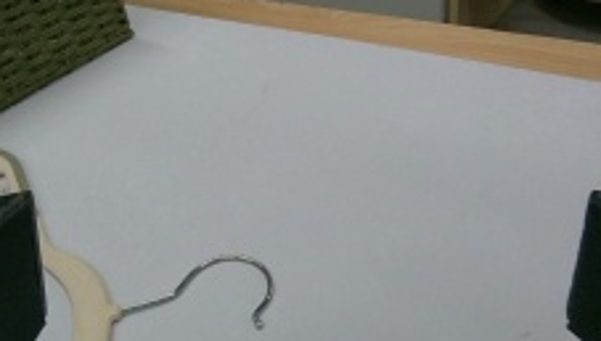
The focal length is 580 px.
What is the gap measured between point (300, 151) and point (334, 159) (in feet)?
0.081

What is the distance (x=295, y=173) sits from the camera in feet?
1.168

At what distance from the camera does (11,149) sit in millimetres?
419

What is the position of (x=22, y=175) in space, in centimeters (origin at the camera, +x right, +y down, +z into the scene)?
(-19.5, 0.4, 38.7)

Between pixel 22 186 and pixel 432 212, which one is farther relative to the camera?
pixel 22 186

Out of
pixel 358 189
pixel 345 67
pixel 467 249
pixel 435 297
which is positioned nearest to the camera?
pixel 435 297

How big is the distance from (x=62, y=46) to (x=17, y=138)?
0.110 m

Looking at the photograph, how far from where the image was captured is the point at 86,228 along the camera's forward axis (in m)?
0.336

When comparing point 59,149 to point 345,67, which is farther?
point 345,67

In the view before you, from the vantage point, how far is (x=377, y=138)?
14.75 inches

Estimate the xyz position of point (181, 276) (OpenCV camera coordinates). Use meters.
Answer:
(-0.063, 0.055, 0.296)

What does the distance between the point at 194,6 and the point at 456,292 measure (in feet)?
1.584

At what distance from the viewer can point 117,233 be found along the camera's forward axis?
32.9cm

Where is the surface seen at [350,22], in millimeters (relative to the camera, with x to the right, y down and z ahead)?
(48, -145, 569)

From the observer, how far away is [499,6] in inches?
71.74

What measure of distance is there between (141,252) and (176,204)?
0.134 ft

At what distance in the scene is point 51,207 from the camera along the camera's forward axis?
356 millimetres

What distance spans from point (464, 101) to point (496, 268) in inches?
5.94

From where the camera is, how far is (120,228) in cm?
33.3

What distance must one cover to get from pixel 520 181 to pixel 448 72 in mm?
130

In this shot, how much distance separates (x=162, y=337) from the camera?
266 mm

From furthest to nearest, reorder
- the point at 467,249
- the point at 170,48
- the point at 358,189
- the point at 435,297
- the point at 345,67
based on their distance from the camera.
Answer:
the point at 170,48 → the point at 345,67 → the point at 358,189 → the point at 467,249 → the point at 435,297

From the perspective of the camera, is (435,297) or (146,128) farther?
(146,128)
